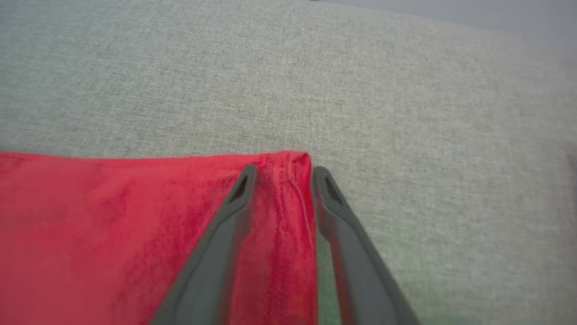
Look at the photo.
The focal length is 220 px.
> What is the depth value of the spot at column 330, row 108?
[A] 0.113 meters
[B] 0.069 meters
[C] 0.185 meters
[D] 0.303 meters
[A]
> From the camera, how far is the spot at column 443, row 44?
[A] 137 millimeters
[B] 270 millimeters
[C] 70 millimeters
[A]
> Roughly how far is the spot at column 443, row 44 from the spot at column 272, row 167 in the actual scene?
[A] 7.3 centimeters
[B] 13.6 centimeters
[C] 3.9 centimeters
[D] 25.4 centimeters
[B]
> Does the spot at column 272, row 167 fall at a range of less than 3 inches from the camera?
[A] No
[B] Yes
[A]
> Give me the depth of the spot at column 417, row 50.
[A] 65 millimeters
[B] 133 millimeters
[B]
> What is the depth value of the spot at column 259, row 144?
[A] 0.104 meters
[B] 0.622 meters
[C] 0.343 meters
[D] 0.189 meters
[A]
